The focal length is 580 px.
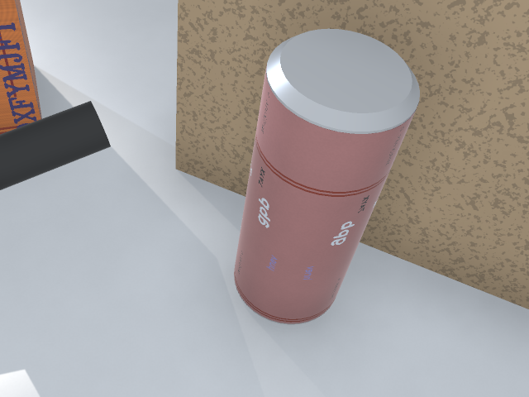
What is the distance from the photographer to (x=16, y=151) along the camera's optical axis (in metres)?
0.24

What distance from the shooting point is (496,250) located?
28.4cm

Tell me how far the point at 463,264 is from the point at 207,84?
159 millimetres

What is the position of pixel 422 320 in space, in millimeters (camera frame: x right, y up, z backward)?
(79, -61, -292)

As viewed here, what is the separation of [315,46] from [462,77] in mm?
66

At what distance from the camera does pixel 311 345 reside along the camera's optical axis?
27.5 centimetres

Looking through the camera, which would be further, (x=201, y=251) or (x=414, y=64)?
(x=201, y=251)

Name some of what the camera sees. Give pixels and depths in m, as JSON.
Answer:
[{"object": "can", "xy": [318, 167], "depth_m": 0.194}]

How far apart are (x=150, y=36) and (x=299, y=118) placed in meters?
0.26

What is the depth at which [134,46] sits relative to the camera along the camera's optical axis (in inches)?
15.92

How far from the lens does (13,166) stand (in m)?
0.24

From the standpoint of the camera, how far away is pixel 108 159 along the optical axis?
334 millimetres

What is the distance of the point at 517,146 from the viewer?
0.24 meters

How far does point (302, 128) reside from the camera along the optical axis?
185mm

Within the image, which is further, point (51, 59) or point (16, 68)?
point (51, 59)

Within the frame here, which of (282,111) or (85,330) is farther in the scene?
(85,330)

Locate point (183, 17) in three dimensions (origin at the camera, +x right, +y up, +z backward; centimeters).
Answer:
(-3.6, 8.1, -25.9)

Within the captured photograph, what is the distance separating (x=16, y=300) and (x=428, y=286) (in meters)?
0.20
